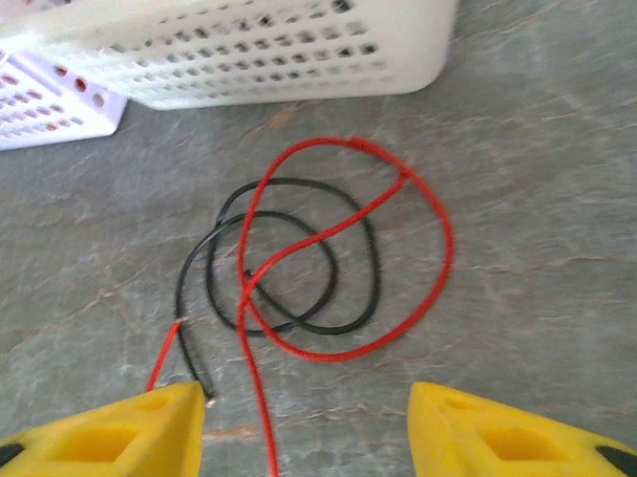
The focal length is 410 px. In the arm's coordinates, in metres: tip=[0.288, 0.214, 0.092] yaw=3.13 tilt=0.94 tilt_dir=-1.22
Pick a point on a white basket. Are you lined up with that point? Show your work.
White basket: pixel (167, 52)
Going straight down, the gripper lands at: (395, 409)
Gap right in the picture ~ -0.074 m
Gap up in the picture ~ 0.151 m
Picture right, in the arm's axes = (cos(yaw), sin(yaw)) = (cos(3.13), sin(3.13)) = (-1.000, 0.012)
Picture up, in the arm's axes = (-sin(yaw), cos(yaw)) = (-0.012, -1.000)
Move = gap right * picture right + gap up * picture up = -0.074 * (-1.000, 0.012) + 0.151 * (-0.012, -1.000) = (0.072, -0.152) m
Target = tip + move = (0.288, 0.214) + (0.072, -0.152) = (0.360, 0.062) m
Distance to move = sqrt(0.072**2 + (-0.152)**2) = 0.168 m
Lined up (within 0.02 m)? 0.168 >= 0.02, so no
